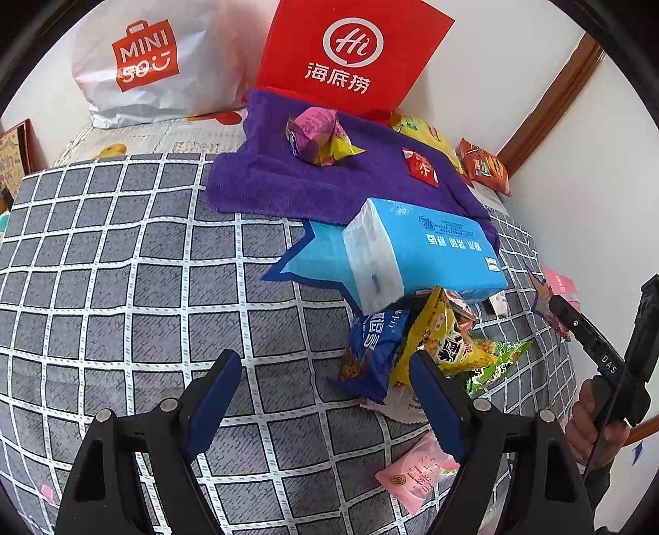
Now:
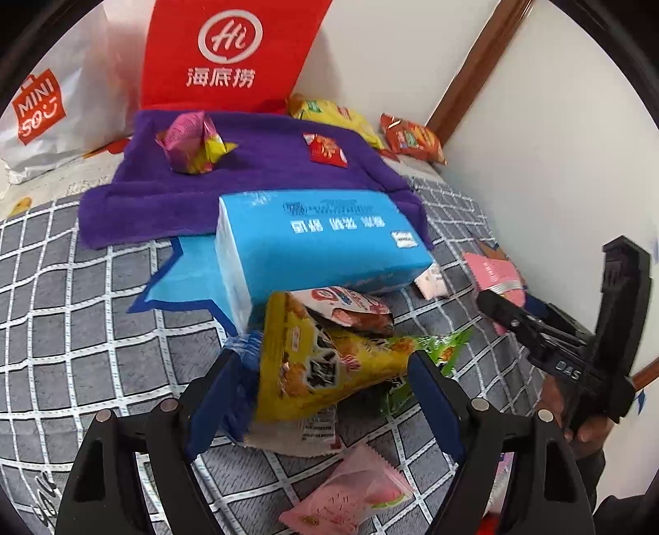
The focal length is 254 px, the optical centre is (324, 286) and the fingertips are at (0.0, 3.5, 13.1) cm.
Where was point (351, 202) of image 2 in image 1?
[459, 226]
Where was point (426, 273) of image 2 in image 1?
[498, 294]
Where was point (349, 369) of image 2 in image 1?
[466, 351]
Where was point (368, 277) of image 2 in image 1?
[466, 289]
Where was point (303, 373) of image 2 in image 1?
[438, 347]
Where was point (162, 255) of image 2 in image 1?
[294, 233]
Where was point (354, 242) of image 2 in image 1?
[463, 260]
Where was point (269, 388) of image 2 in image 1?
[406, 358]
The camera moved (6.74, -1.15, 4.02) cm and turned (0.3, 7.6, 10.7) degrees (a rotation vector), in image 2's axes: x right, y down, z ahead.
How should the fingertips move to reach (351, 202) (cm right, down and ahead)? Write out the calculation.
Match in image 1: (459, 226)
Lens distortion: too large to triangulate
Depth: about 19.2 cm
Right of the camera: about 2.1 cm
Down from the camera: about -6.6 cm
From the fingertips = (right, down, depth) - fingertips = (2.1, -6.6, 19.2) - (0.0, 3.5, 13.1) = (2.1, -10.1, 6.1) cm
Between the fingers? no
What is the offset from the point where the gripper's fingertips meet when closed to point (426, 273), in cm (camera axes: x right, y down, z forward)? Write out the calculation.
Match in image 1: (498, 294)
Lens distortion: too large to triangulate
Depth: about 23.4 cm
Right of the camera: about 10.0 cm
Down from the camera: about -1.2 cm
From the fingertips = (right, down, depth) - fingertips = (10.0, -1.2, 23.4) - (0.0, 3.5, 13.1) = (10.0, -4.7, 10.3) cm
Between the fingers? no
